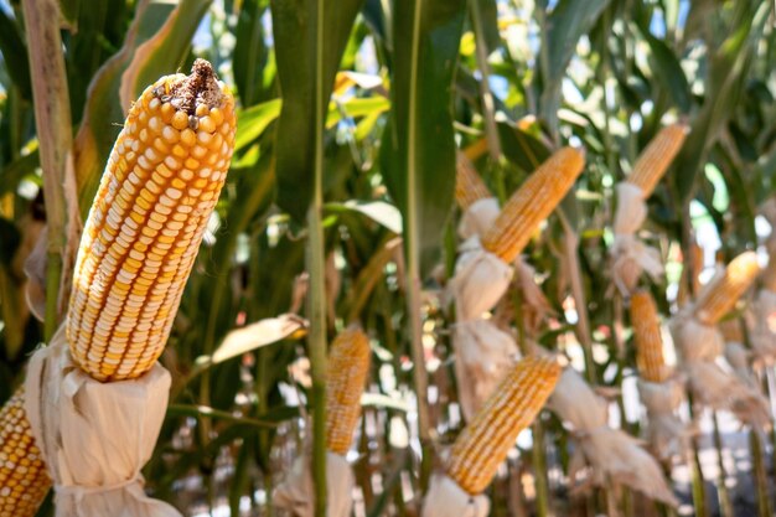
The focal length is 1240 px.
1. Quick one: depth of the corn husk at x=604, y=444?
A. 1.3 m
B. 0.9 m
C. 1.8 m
A
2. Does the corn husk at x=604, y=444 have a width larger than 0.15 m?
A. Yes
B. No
B
